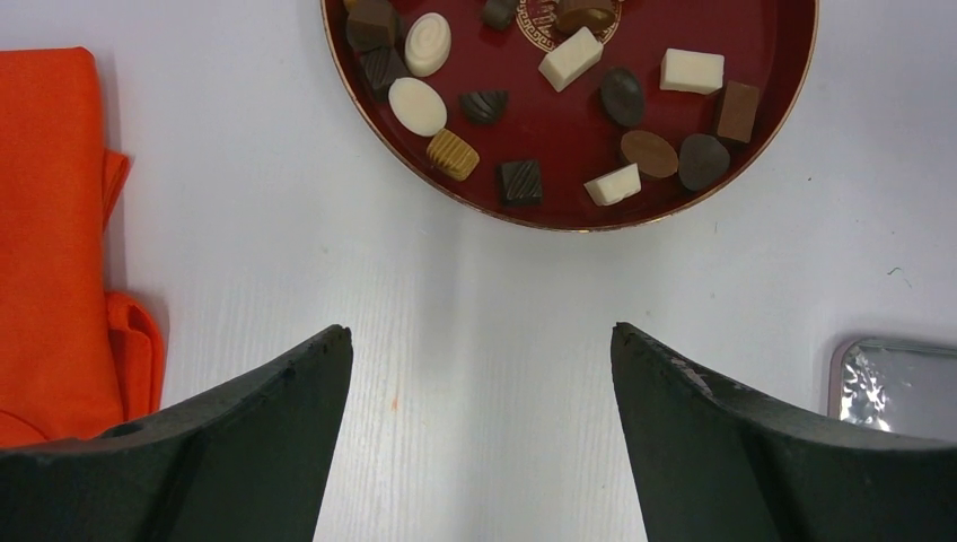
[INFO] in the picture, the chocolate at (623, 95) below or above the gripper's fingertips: above
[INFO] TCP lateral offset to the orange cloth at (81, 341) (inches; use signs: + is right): -8.8
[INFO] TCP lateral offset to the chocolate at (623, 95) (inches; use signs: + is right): 3.4
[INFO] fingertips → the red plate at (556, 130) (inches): 7.7
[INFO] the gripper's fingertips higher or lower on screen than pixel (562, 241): lower
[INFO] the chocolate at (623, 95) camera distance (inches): 11.6
